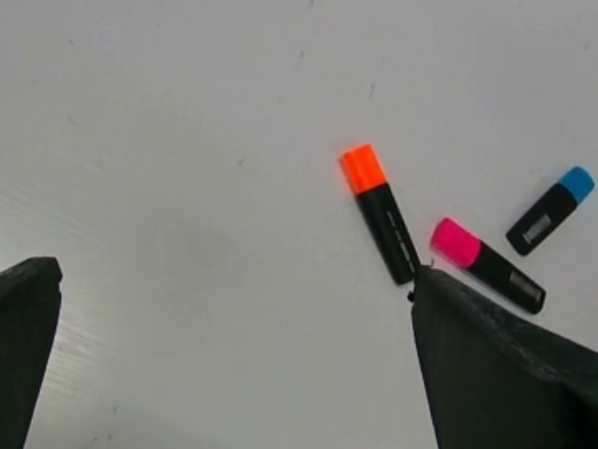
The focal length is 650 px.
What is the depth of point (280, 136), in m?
0.471
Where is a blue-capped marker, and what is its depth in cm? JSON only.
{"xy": [559, 202], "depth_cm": 53.5}
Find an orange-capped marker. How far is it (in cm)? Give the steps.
Position in the image: (375, 197)
Edges: (354, 150), (409, 280)
Size in the image = sqrt((409 - 354)^2 + (280 - 150)^2) = 141 px
True size ≈ 10.1 cm
Depth = focal length * true size / size in the image = 650 * 10.1 / 141 = 46.6 cm
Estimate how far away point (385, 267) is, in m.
0.472
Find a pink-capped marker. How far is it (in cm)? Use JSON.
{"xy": [451, 239], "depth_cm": 48.3}
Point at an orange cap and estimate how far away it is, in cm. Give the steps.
Position in the image: (360, 164)
Edges: (355, 150), (369, 187)
Size in the image = sqrt((369 - 355)^2 + (187 - 150)^2) = 40 px
True size ≈ 2.9 cm
Depth = focal length * true size / size in the image = 650 * 2.9 / 40 = 47.1 cm
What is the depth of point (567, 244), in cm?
54.4
